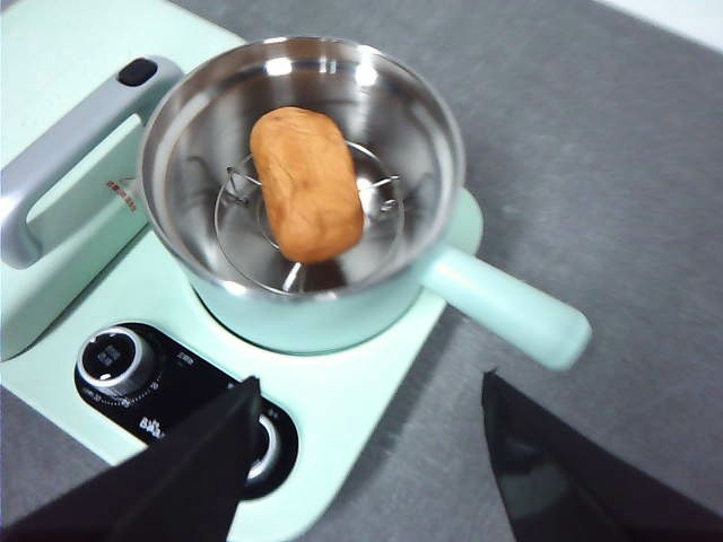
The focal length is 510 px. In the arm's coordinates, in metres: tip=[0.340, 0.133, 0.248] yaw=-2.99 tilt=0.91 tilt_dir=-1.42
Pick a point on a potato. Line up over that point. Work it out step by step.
Potato: at (305, 184)
Going straight down, the gripper lands at: (366, 501)
Error right in the picture ≈ -0.032 m
Error up in the picture ≈ 0.122 m
Picture right, in the arm's axes = (cos(yaw), sin(yaw)) = (cos(-2.99), sin(-2.99)) = (-0.989, -0.151)
Picture up, in the arm's axes = (-sin(yaw), cos(yaw)) = (0.151, -0.989)
Move = error right · picture right + error up · picture up = -0.032 · (-0.989, -0.151) + 0.122 · (0.151, -0.989) = (0.050, -0.116) m
Target = tip + move = (0.340, 0.133) + (0.050, -0.116) = (0.390, 0.017) m
Distance to move = √(0.050² + (-0.116)²) = 0.126 m
Lined up to begin with (within 0.02 m)? 0.126 ≥ 0.02, so no
